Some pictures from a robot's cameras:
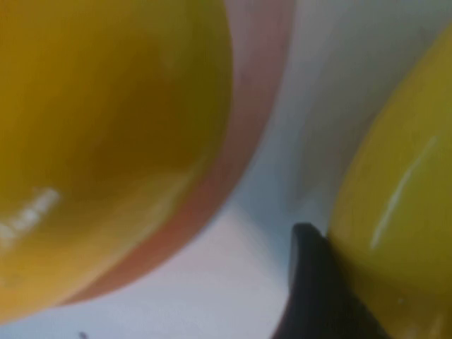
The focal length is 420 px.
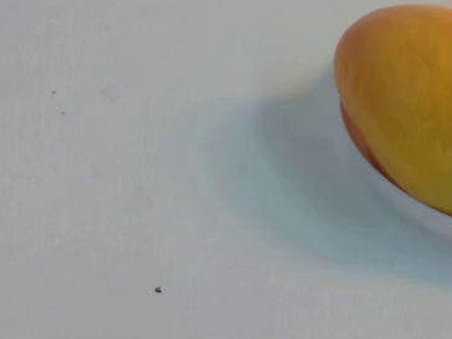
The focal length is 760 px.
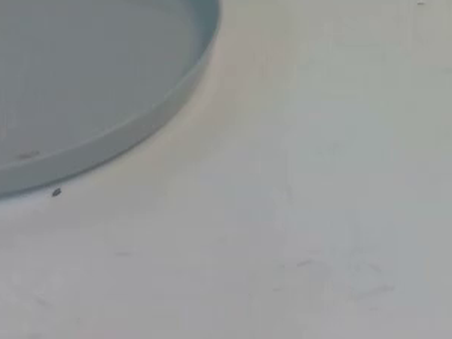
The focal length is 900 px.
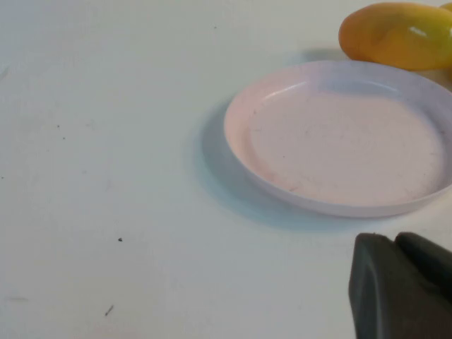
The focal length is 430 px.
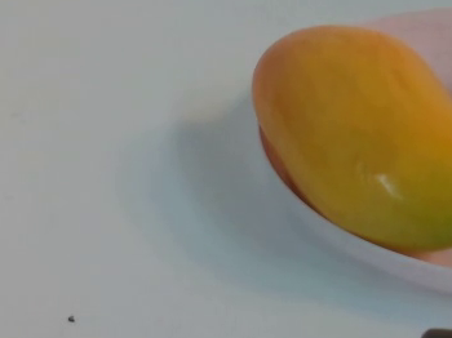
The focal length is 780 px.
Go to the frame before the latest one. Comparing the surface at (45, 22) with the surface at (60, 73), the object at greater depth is the surface at (45, 22).
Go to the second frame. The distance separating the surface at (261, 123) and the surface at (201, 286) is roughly 10.4 cm.
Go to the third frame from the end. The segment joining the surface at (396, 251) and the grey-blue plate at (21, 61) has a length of 20.3 cm.
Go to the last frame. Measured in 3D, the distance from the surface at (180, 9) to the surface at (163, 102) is 9.7 cm.
